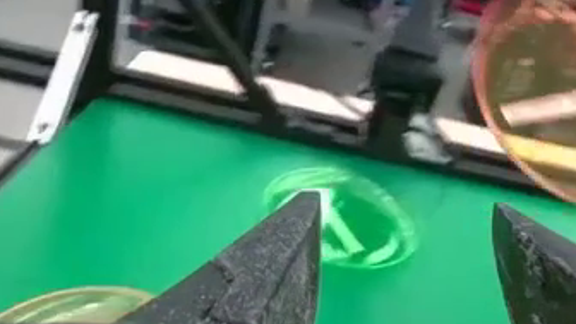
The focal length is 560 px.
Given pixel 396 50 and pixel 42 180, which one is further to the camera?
pixel 396 50

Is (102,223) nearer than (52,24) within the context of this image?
Yes

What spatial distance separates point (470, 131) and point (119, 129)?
1.537 ft

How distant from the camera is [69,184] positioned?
51.5 cm

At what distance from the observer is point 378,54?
0.63m

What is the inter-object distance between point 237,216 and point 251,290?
0.46m

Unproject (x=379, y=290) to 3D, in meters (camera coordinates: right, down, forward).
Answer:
(0.079, 0.108, 0.474)

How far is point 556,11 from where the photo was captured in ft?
1.07

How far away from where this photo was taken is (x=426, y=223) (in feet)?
1.88

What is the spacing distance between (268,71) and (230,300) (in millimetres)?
2826

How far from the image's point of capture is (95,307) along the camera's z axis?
39.0cm

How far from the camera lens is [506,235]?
0.10 m

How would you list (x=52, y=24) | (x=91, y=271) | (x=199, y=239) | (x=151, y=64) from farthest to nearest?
(x=52, y=24) > (x=151, y=64) > (x=199, y=239) > (x=91, y=271)

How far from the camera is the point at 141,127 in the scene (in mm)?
623

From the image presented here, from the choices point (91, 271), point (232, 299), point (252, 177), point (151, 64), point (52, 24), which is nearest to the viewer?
point (232, 299)

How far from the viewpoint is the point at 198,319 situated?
6.3cm

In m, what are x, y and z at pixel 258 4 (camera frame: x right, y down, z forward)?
(-0.142, -0.769, 2.673)

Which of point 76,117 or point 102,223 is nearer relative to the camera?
point 102,223

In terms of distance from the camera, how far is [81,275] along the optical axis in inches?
16.89

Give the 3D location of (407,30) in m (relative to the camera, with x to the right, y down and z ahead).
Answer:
(0.138, -0.153, 0.621)

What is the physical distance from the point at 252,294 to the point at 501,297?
0.48 metres

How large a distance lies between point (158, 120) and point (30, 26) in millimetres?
2406

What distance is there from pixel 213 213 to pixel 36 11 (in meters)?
2.77
